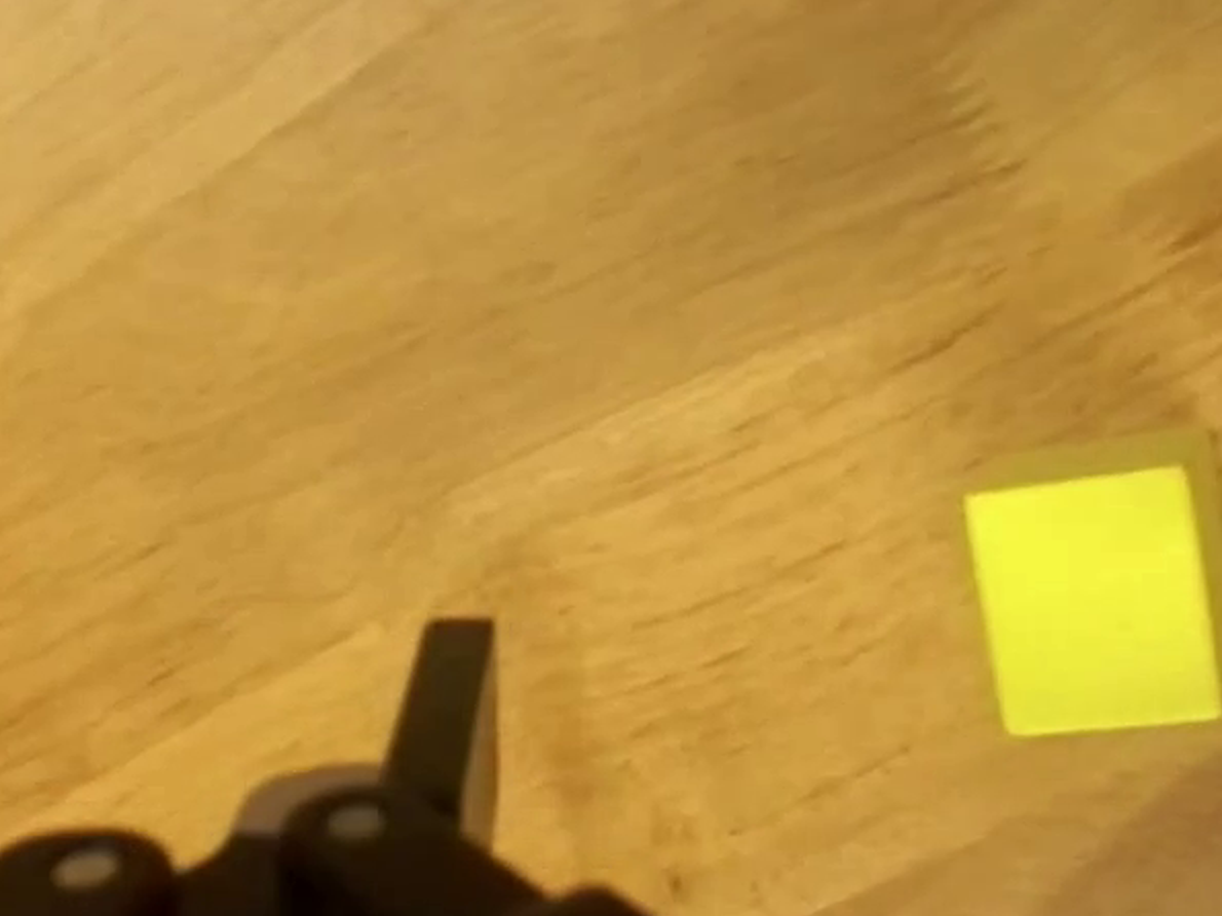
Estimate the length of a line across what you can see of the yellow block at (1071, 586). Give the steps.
Physical size ~ 3.0 cm
Endpoints: (976, 595), (1219, 573)
Size in pixels = sqrt((1219 - 976)**2 + (595 - 573)**2) = 244 px
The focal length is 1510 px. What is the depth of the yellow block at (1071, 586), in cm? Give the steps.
Depth = focal length * physical size / size in pixels = 1510 * 3.0 / 244 = 18.6 cm
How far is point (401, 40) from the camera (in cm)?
23.3
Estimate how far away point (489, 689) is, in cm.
14.1
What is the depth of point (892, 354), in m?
0.223
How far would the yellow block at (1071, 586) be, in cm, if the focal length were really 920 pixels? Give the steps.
Depth = focal length * physical size / size in pixels = 920 * 3.0 / 244 = 11.3 cm
